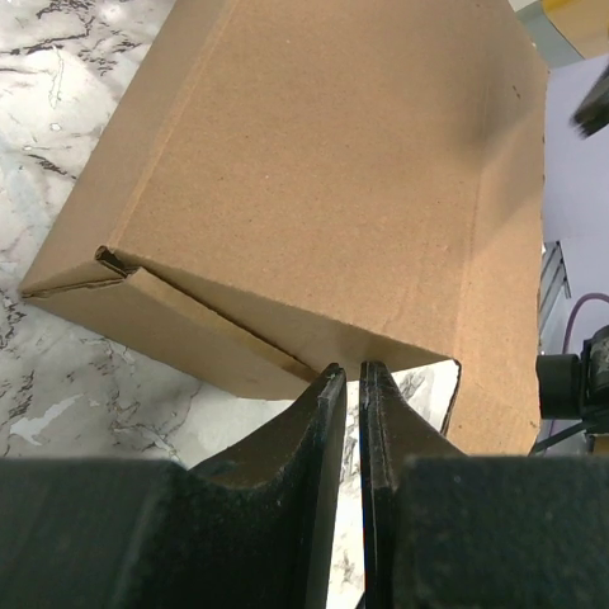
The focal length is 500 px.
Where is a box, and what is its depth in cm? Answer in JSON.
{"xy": [306, 193], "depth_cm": 13.0}
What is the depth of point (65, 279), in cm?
12.2
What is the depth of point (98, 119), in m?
0.165
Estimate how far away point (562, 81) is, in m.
0.619
